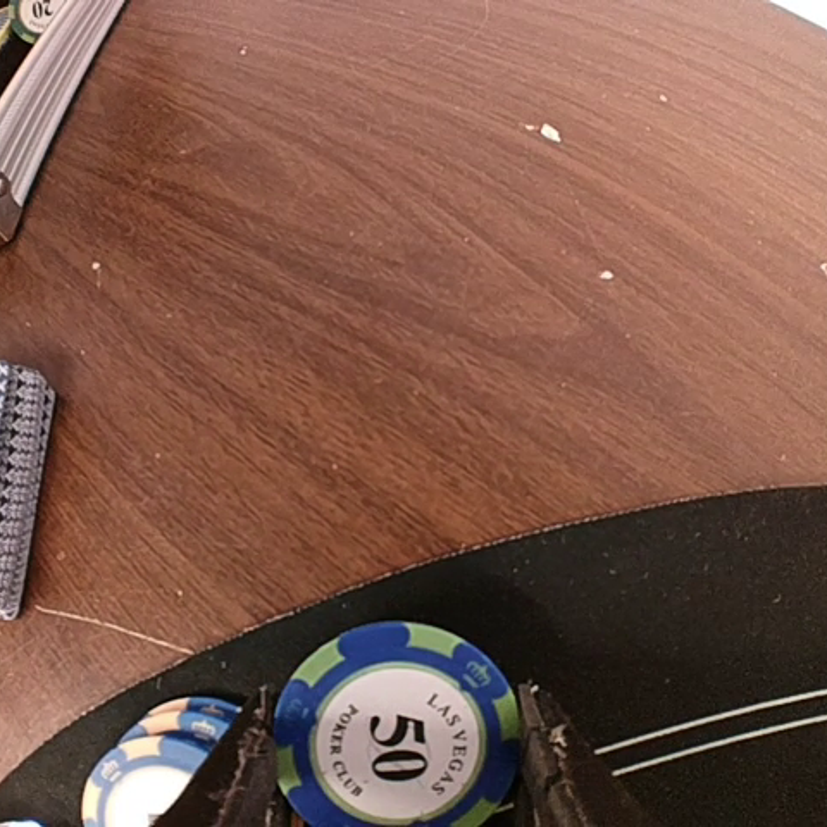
Tell me the sideways offset of the blue disc seen at (397,719) relative to the end effector.

0.001 m to the left

In the wrist-mounted camera's frame, is an up or a down shift needed to point at the blue disc seen at (397,719)?

up

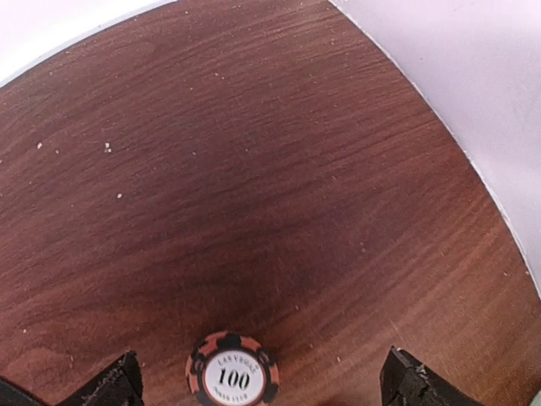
Tell me the sideways offset of the chip seen at (233,377) relative to the end effector.

0.014 m to the left

In the wrist-mounted camera's frame, is an up or a down shift needed to point at the chip seen at (233,377)?

down

